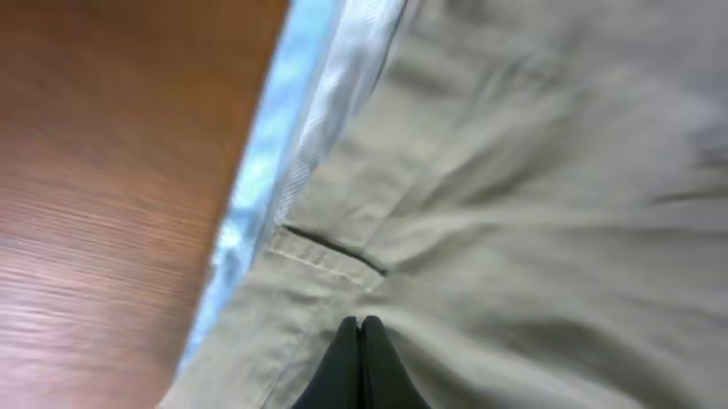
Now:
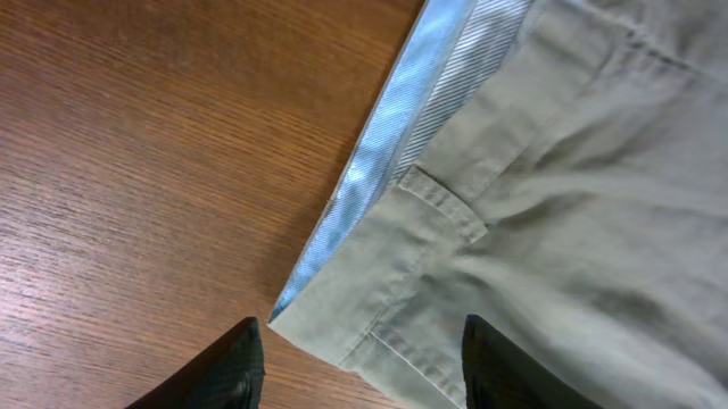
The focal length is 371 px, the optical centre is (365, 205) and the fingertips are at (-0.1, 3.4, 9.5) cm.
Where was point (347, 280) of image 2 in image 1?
[231, 352]
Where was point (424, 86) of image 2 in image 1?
[291, 137]
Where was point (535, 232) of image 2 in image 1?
[433, 275]
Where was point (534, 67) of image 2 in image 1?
[399, 104]
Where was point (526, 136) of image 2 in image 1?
[408, 175]
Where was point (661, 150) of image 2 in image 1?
[564, 172]
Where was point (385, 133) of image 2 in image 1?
[256, 191]
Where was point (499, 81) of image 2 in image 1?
[364, 123]
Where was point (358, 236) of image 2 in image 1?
[235, 306]
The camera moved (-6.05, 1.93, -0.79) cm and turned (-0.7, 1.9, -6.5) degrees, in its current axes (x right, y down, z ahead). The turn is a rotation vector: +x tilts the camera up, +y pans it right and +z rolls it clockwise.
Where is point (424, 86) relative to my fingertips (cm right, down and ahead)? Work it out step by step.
In image 1: (291, 137)
Lens distortion: small
Corrected for the turn = (291, 137) rotated by (0.7, -1.9, 6.5) degrees = (286, 123)
Parallax in x = 286 - 424 = -138 px
Pixels from centre = 286 - 365 = -79 px
Depth = (focal length × move right - pixels from centre × move ahead) / parallax = (371 × (-6.05) - (-79) × (-0.79)) / (-138) = (-2244.55 - 62.41) / (-138) = -2306.96 / (-138) = 16.7 cm
Right of the camera = (x - centre x) × depth / focal length = (424 - 365) × 16.7 / 371 = 2.7 cm
Down from the camera = (y - centre y) × depth / focal length = (86 - 205) × 16.7 / 371 = -5.4 cm
Offset = (right, down, depth) - fingertips = (2.7, -5.4, 16.7) - (-0.1, 3.4, 9.5) = (2.8, -8.8, 7.2) cm
If I closed now, would that point be between the fingertips? no
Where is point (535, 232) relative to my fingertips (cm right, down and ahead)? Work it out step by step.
In image 1: (433, 275)
Lens distortion: small
Corrected for the turn = (433, 275) rotated by (0.7, -1.9, 6.5) degrees = (412, 276)
Parallax in x = 412 - 535 = -123 px
Pixels from centre = 412 - 365 = 47 px
Depth = (focal length × move right - pixels from centre × move ahead) / parallax = (371 × (-6.05) - 47 × (-0.79)) / (-123) = (-2244.55 - (-37.13)) / (-123) = -2207.42 / (-123) = 17.9 cm
Right of the camera = (x - centre x) × depth / focal length = (535 - 365) × 17.9 / 371 = 8.2 cm
Down from the camera = (y - centre y) × depth / focal length = (232 - 205) × 17.9 / 371 = 1.3 cm
Offset = (right, down, depth) - fingertips = (8.2, 1.3, 17.9) - (-0.1, 3.4, 9.5) = (8.3, -2.1, 8.4) cm
If I closed now, would that point be between the fingertips? no
